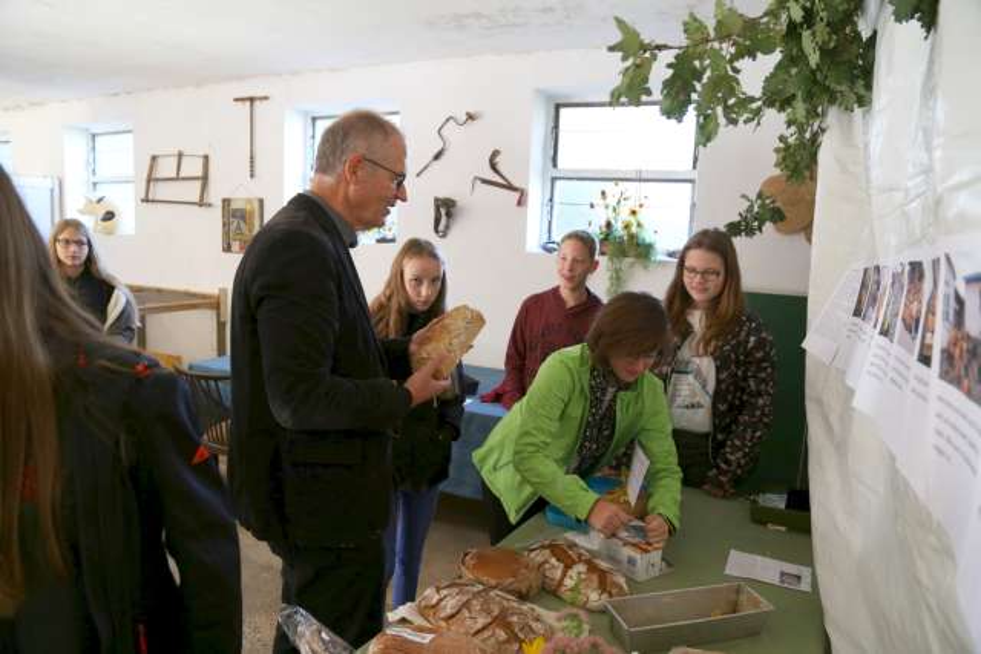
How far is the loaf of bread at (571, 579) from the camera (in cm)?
126.5
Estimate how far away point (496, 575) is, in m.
1.26
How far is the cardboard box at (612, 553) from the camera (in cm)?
138.6
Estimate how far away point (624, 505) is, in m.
1.56
